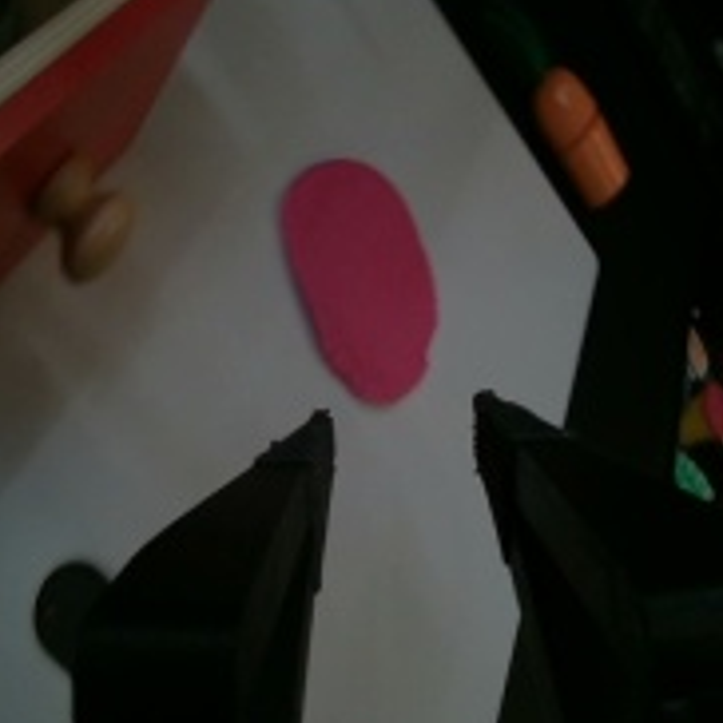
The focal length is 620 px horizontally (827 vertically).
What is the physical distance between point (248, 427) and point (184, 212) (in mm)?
66

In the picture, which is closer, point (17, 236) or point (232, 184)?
point (17, 236)

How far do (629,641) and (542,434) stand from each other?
0.154ft

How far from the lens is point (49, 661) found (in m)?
0.179

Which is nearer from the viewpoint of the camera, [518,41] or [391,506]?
[391,506]

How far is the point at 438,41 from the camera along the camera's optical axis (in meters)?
0.360

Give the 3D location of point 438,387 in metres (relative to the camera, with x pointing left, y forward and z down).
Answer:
(-0.037, 0.293, 0.009)

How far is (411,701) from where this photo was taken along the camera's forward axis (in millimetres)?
244

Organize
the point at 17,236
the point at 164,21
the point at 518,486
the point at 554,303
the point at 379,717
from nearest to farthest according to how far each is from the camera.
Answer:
1. the point at 518,486
2. the point at 164,21
3. the point at 17,236
4. the point at 379,717
5. the point at 554,303

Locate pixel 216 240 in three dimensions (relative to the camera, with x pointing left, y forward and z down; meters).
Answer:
(0.056, 0.241, -0.035)

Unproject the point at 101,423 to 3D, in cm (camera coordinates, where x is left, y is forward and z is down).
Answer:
(8.3, 20.1, 1.5)

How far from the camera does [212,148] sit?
250 millimetres

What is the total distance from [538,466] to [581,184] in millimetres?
338

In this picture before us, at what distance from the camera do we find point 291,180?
0.885ft

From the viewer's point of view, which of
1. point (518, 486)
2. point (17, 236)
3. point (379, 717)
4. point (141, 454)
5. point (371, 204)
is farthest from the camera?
point (371, 204)

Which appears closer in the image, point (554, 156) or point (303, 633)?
point (303, 633)

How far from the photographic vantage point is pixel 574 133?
0.389 metres

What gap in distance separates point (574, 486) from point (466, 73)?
313 mm

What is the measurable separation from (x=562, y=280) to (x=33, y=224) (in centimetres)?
29.6

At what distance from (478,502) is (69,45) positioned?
22.3 cm

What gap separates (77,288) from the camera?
8.13 inches

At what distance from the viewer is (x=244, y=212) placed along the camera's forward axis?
25.1 cm

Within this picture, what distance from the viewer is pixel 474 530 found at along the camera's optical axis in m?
0.286
